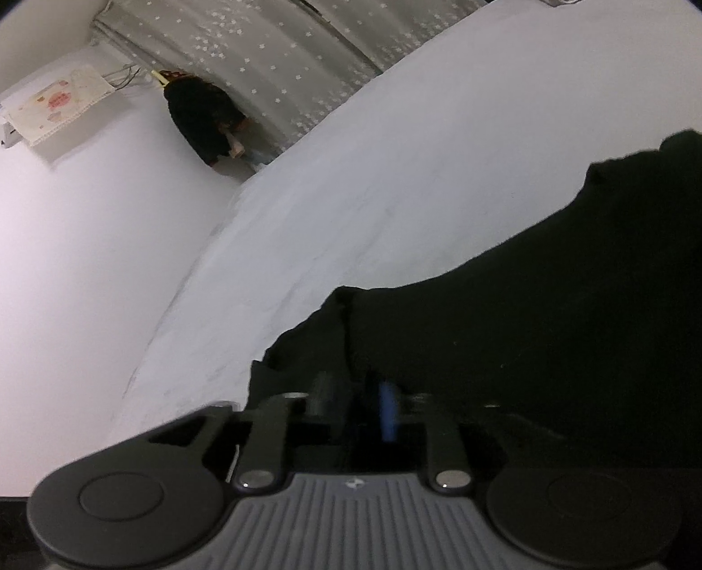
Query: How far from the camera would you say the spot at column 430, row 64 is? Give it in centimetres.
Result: About 58 centimetres.
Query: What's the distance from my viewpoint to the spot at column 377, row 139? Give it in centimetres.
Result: About 46 centimetres.
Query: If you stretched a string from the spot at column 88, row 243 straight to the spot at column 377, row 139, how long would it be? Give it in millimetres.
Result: About 1800 millimetres.
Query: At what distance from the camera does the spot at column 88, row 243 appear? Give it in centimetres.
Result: About 144 centimetres.
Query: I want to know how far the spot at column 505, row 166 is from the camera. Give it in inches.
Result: About 8 inches.
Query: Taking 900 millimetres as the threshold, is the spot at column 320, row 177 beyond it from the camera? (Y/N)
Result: N.
